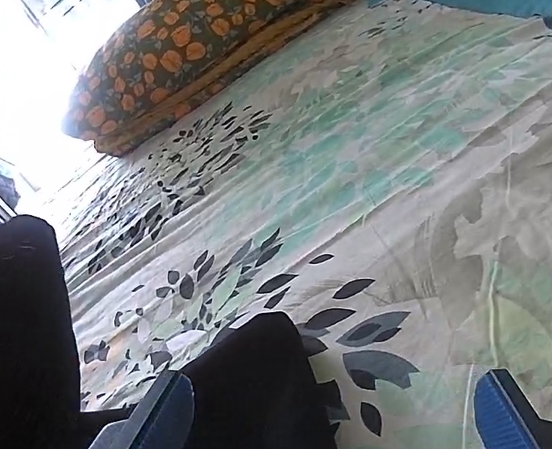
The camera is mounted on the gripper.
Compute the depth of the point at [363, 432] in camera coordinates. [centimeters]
That's 23.3 centimeters.
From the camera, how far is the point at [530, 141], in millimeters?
About 317 millimeters.
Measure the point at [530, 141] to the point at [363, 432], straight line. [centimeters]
Around 25.0 centimeters, point to point.
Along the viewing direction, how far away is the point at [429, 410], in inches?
Close to 8.6 inches.
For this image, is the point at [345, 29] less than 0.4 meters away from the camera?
No
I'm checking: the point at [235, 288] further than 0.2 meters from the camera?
Yes
